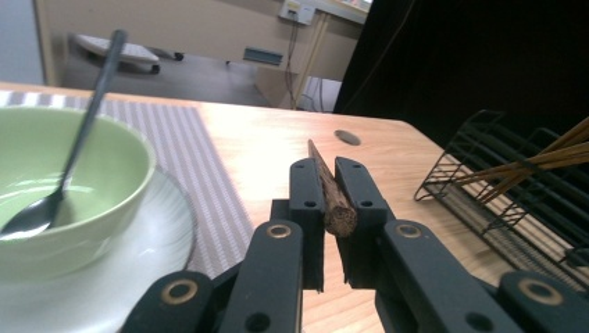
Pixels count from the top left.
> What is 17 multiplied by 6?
17 multiplied by 6 is 102.
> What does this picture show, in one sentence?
A black gripper holds a thin brown stick above a wooden table set with tableware and a black wire rack.
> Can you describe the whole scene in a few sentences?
A black two-fingered gripper reaches over a light wooden table, pinching a brown stick. On the left, a pale green bowl with a dark spoon sits on a plate over a striped mat, and on the right a black wire rack holds several wooden sticks. Behind the table are a grey floor, a pale panel and a dark area like a curtain.
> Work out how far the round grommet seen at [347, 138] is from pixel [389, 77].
That's roughly 118.8 centimetres.
